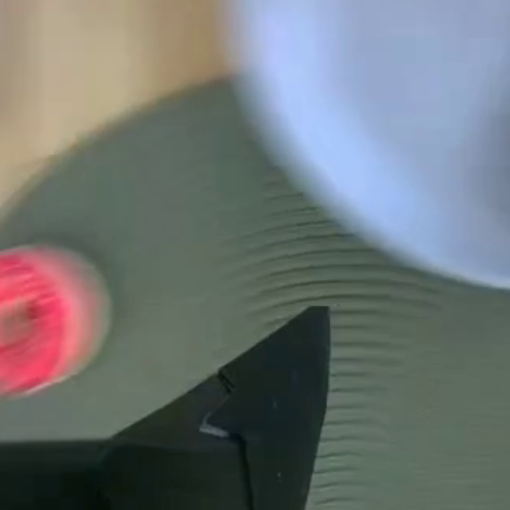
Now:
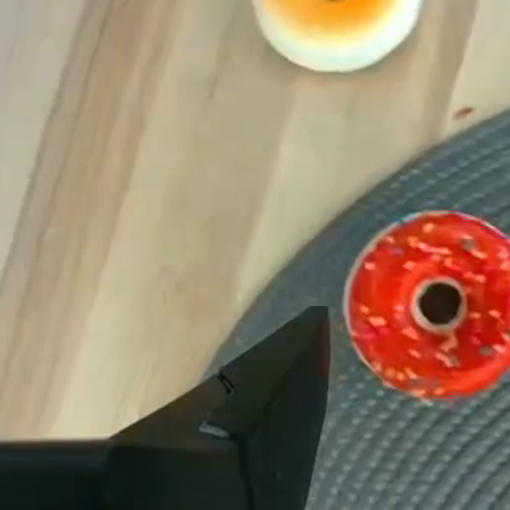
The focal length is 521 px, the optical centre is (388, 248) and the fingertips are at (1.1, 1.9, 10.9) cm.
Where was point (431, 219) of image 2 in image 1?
[3, 259]
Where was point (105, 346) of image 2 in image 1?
out of view
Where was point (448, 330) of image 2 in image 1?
[18, 339]
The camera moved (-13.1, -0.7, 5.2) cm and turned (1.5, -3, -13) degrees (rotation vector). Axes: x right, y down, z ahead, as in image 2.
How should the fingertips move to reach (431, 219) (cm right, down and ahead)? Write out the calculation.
In image 1: (3, 259)
Lens distortion: small
Without the rotation = (3, 259) rotated by (-1.5, 3, 13) degrees = (49, 191)
Shift in x = 49 - 431 = -382 px
Pixels from centre = 49 - 388 = -339 px
Depth = (focal length × move right - pixels from centre × move ahead) / shift = (521 × (-13.1) - (-339) × 5.2) / (-382) = (-6825.1 - (-1762.8)) / (-382) = -5062.3 / (-382) = 13.3 cm
Right of the camera = (x - centre x) × depth / focal length = (431 - 388) × 13.3 / 521 = 1.1 cm
Down from the camera = (y - centre y) × depth / focal length = (219 - 248) × 13.3 / 521 = -0.7 cm
From the fingertips = (right, down, depth) - fingertips = (1.1, -0.7, 13.3) - (1.1, 1.9, 10.9) = (0.0, -2.6, 2.4) cm
Between the fingers? no
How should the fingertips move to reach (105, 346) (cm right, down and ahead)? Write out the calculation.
In image 1: out of view, so can't triangulate
Estimated depth ≈ 15.7 cm
Right of the camera = (x - centre x) × depth / focal length = (105 - 388) × 15.7 / 521 = -8.5 cm
Down from the camera = (y - centre y) × depth / focal length = (346 - 248) × 15.7 / 521 = 3.0 cm
From the fingertips = (right, down, depth) - fingertips = (-8.5, 3.0, 15.7) - (1.1, 1.9, 10.9) = (-9.6, 1.1, 4.8) cm
Between the fingers? no
